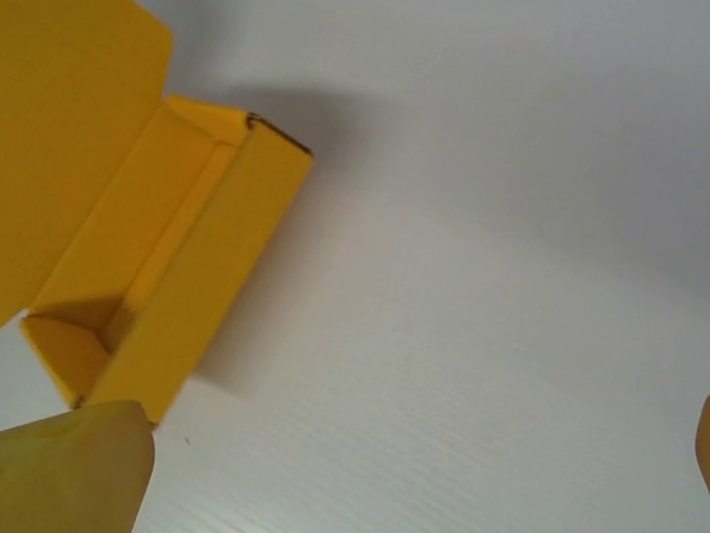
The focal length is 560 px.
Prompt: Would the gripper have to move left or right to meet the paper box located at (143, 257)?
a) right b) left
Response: b)

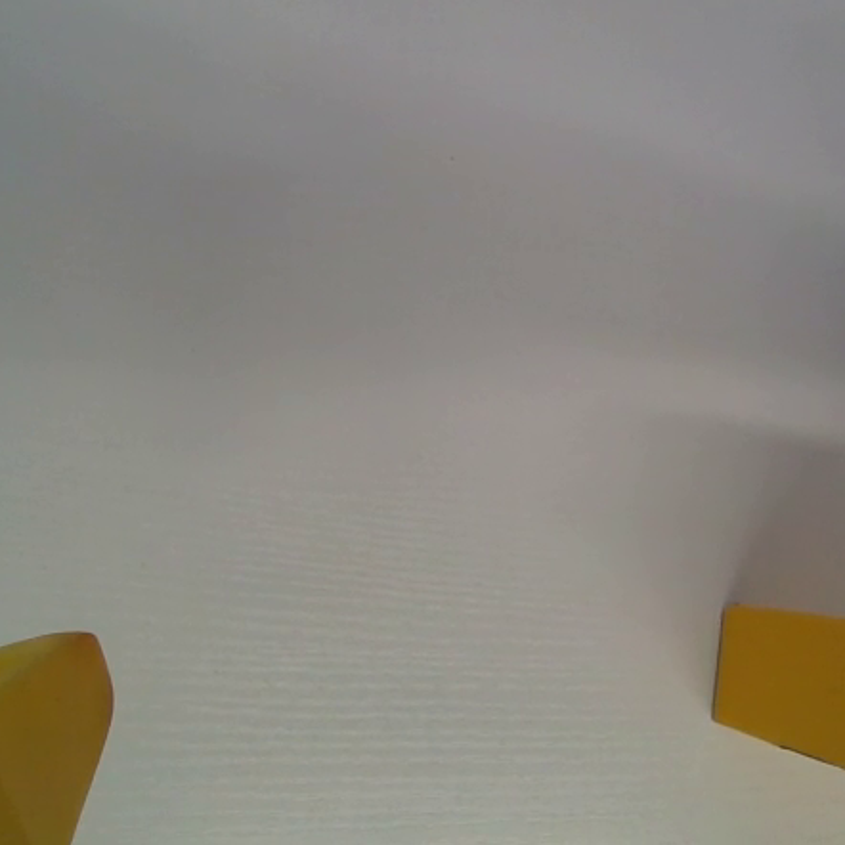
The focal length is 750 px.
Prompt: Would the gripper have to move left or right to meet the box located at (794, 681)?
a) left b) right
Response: b)

